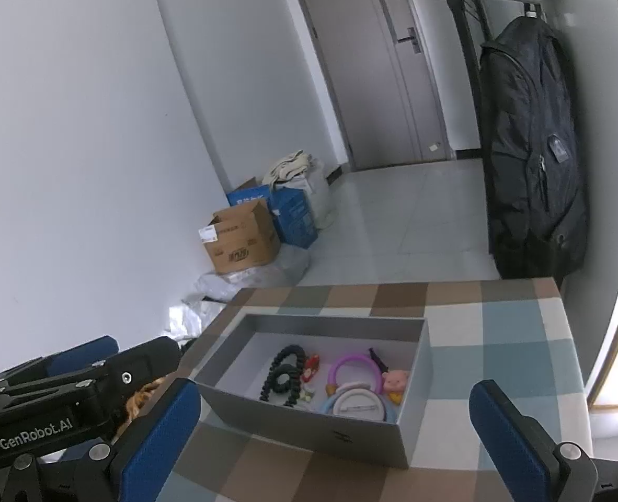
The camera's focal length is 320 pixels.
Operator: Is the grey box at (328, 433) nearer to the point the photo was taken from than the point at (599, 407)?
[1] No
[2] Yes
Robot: [2] Yes
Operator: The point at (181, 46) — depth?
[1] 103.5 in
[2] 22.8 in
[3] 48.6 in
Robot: [3] 48.6 in
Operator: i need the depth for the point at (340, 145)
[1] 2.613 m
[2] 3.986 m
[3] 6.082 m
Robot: [1] 2.613 m
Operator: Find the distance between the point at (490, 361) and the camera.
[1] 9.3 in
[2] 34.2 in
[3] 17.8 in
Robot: [1] 9.3 in
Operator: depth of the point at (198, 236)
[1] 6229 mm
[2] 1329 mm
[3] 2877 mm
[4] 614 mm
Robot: [2] 1329 mm
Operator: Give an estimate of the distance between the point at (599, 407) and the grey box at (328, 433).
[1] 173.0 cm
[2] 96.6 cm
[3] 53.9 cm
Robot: [3] 53.9 cm
